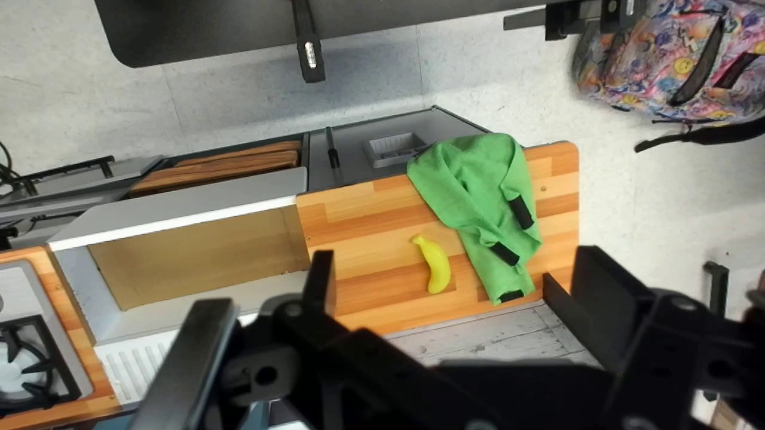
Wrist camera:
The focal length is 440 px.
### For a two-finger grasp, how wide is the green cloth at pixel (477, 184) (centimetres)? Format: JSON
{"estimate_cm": 11.9}

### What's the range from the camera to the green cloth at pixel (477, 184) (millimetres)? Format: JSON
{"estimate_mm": 570}

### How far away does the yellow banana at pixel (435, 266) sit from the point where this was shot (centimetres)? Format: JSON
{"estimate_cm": 61.0}

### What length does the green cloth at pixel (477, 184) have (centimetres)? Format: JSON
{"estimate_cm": 20.1}

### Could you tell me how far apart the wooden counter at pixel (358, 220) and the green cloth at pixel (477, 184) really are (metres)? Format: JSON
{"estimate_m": 0.166}

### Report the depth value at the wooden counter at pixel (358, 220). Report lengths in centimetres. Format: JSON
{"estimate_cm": 59.6}

